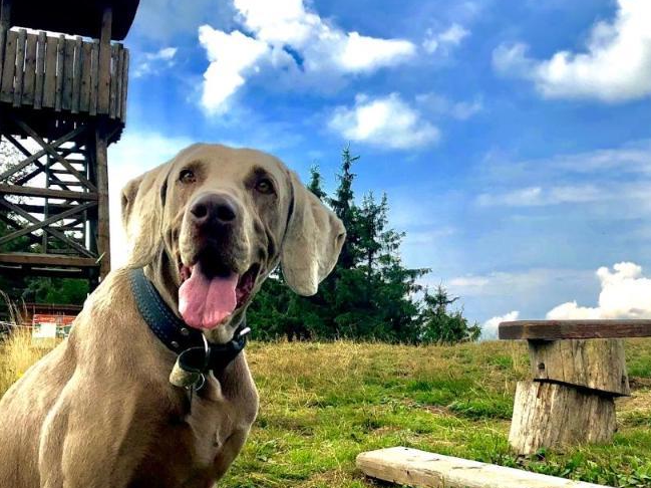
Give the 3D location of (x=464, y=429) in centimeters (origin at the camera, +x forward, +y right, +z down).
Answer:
(745, 143, 189)

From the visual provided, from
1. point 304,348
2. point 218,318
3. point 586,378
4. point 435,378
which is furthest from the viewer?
point 304,348

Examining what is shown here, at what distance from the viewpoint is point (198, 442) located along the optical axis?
2125 mm

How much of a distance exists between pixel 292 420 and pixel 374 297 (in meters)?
14.9

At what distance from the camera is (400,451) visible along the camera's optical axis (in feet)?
18.5

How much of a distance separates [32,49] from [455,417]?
1352 centimetres

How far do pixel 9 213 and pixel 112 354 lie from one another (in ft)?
59.1

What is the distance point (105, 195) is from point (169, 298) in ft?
54.9

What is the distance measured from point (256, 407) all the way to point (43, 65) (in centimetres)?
1657

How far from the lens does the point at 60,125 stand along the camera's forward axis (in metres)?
19.9

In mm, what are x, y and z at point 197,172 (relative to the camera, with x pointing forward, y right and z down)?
(2193, -370, -207)

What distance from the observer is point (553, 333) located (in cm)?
585

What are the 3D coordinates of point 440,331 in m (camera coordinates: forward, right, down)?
(23.08, 3.64, 2.77)

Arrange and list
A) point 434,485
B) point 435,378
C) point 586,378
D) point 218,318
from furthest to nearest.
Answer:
point 435,378, point 586,378, point 434,485, point 218,318

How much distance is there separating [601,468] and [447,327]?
724 inches

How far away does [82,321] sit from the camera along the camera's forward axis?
237 cm

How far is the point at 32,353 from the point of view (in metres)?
10.7

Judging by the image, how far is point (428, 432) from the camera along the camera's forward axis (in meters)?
7.40

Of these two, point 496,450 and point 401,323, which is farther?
point 401,323

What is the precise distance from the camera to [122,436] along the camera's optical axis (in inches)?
81.4

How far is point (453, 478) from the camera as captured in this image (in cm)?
467

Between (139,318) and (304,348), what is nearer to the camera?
(139,318)

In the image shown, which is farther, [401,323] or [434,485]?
[401,323]
